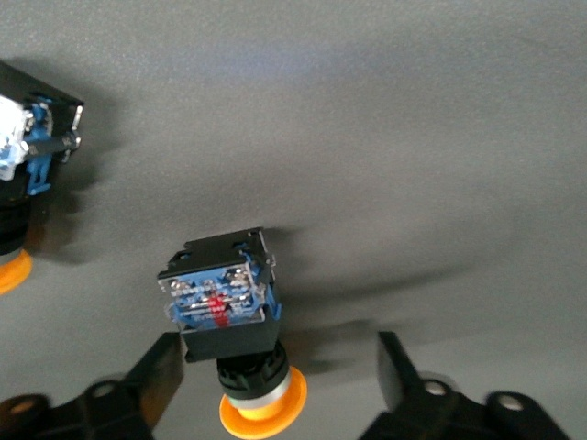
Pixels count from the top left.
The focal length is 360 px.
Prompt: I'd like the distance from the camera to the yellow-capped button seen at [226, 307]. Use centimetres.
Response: around 12.7 centimetres

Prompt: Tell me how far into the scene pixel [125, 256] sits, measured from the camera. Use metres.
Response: around 0.150 metres

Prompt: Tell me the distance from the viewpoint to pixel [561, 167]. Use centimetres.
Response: around 13.0 centimetres

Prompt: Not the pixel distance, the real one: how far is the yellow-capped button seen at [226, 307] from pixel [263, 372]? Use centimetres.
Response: around 3.3 centimetres

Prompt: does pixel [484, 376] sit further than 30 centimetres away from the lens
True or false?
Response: false

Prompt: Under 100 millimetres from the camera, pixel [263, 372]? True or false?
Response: false

